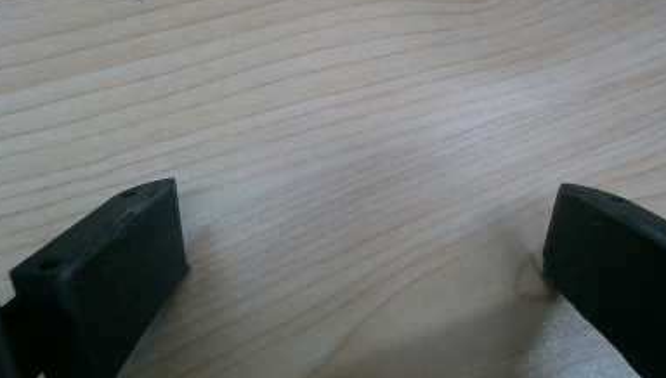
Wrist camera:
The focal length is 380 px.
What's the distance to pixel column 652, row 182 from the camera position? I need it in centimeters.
About 11.0 cm
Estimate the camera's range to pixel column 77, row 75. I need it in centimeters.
About 12.0 cm
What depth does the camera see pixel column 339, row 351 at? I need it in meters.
About 0.090 m
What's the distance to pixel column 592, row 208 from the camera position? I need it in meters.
About 0.074 m
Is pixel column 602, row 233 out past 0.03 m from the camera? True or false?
True
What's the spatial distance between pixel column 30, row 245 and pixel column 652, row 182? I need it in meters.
About 0.174 m
